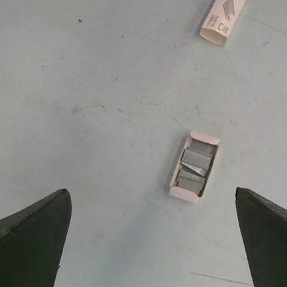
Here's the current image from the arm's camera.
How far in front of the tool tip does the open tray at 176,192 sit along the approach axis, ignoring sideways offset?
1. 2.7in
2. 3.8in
1
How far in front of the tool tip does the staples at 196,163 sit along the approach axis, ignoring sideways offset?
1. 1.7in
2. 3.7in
2
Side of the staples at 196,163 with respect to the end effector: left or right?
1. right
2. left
1
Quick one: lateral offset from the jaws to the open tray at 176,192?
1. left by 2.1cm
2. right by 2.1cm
2
